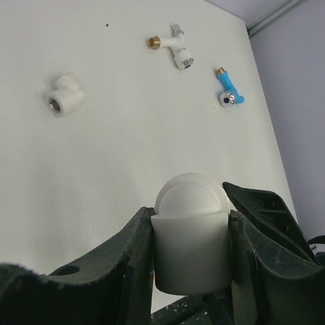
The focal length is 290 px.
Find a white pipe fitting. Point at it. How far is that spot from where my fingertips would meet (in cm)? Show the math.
Where the fingertips would meet: at (191, 213), depth ≈ 14.9 cm
White pipe fitting: at (190, 235), depth ≈ 12.3 cm
Ahead = object depth - fingertip depth = 12.3 - 14.9 = -2.6 cm
Right of the fingertips ≈ 0.0 cm
Down from the fingertips ≈ 0.6 cm
Straight-line distance = √(ahead² + right² + down²) = √((-2.6)² + 0.0² + 0.6²) = 2.7 cm
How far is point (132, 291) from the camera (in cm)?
8.3
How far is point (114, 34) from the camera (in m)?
0.538
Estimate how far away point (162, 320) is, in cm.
47.0
